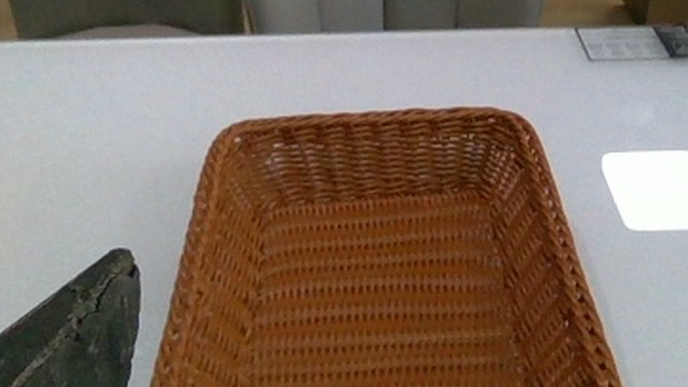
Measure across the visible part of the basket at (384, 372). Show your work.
True size ≈ 24.4 cm
Edge pixels: (164, 330), (601, 330)
Apparent size = 601 − 164 = 437 px
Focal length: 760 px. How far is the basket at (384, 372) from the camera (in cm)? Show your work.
Distance = focal length × true size / apparent size = 760 × 24.4 / 437 = 42.4 cm
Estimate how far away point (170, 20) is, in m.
1.463
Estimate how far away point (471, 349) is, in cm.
48.0
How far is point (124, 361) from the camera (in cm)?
9.4
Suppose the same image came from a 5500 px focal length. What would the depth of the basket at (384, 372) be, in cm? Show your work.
Distance = focal length × true size / apparent size = 5500 × 24.4 / 437 = 307.1 cm
